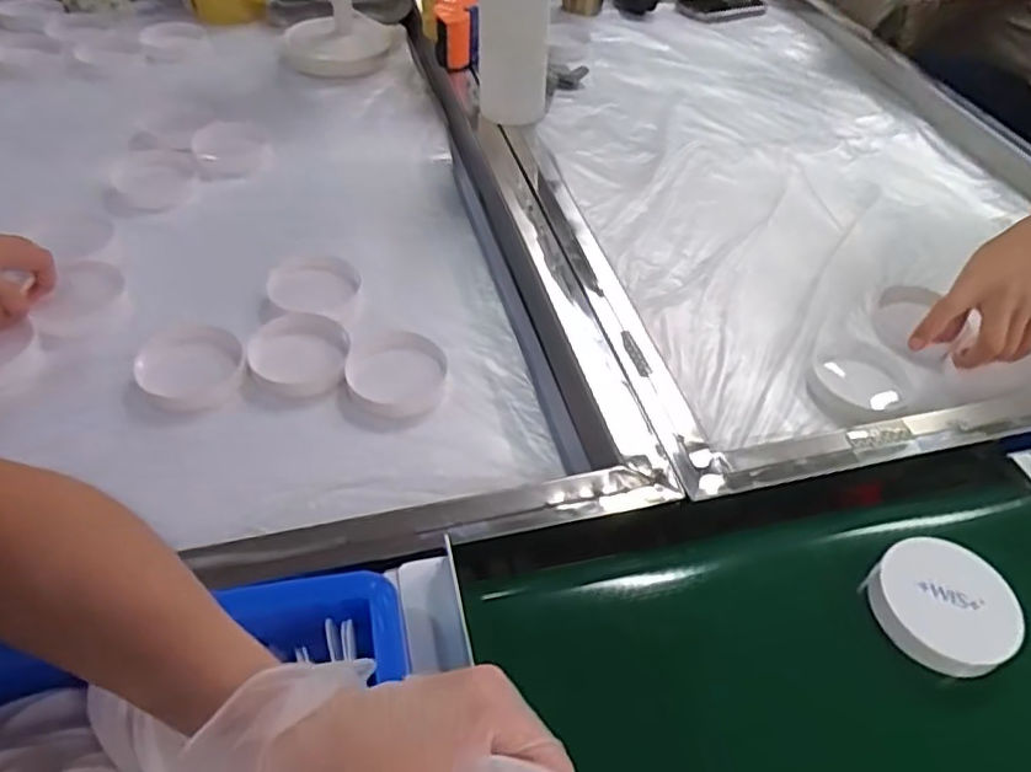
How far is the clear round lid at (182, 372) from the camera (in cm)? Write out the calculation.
Edges: (133, 367), (245, 367)
True span ≈ 8.5 cm
Apparent span = 245 − 133 = 112 px
Focal length ≈ 710 px
Distance = focal length × true span / apparent span = 710 × 8.5 / 112 = 53.9 cm
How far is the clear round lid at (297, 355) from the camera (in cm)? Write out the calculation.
Edges: (246, 351), (349, 351)
True span ≈ 8.0 cm
Apparent span = 349 − 246 = 103 px
Distance = focal length × true span / apparent span = 710 × 8.0 / 103 = 55.1 cm
